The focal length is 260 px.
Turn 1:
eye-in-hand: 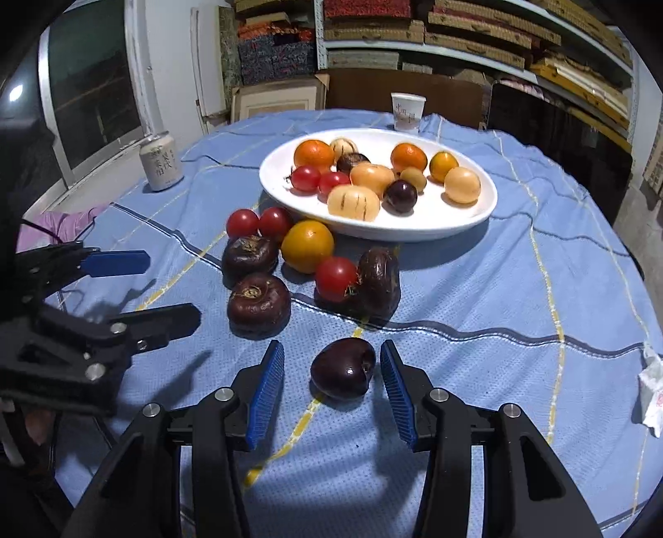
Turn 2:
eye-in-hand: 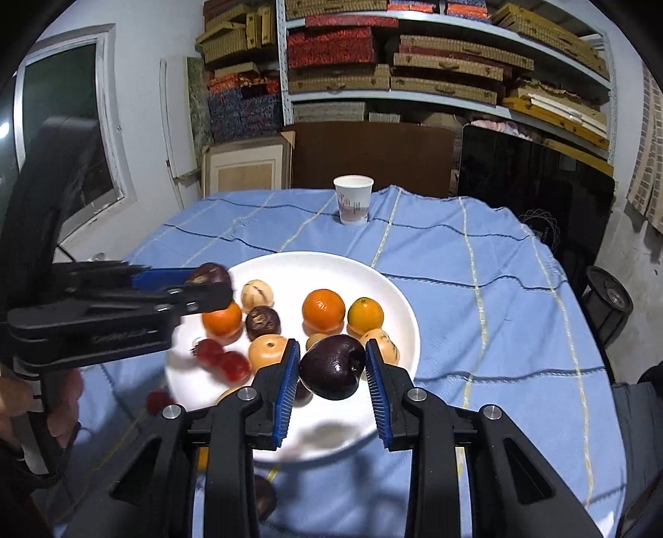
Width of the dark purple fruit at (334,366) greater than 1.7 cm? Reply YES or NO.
YES

